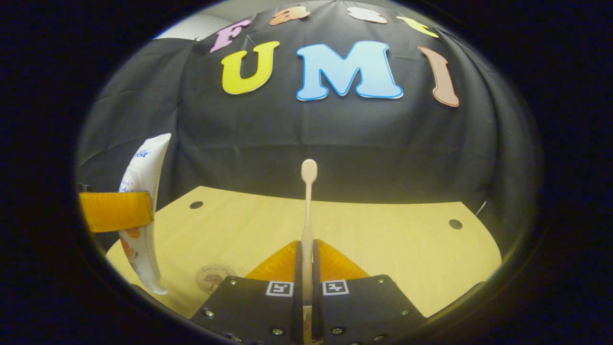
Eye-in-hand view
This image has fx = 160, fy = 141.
How far is the bench at column 406, row 249 from me, looking through this camera, in inches?
approx. 10 inches
How far is point column 225, row 112 from me, looking through this camera, in inches?
approx. 23 inches
How far is point column 335, row 153 from me, looking through this camera, in inches?
approx. 20 inches
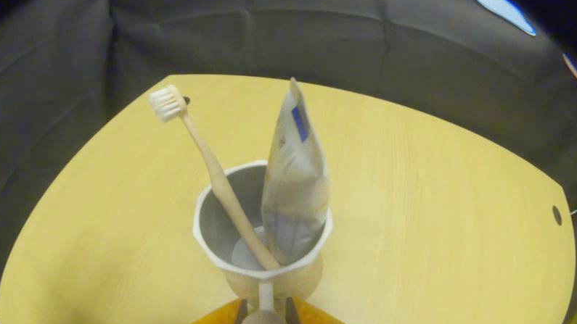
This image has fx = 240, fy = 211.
How far is point column 202, row 269 from me, looking through this camera, in inches?
approx. 7 inches
How far is the desktop at column 443, row 227 from me, looking through this camera, in inches?
approx. 8 inches
How far is point column 290, row 53 from me, looking through this camera, in inches?
approx. 18 inches
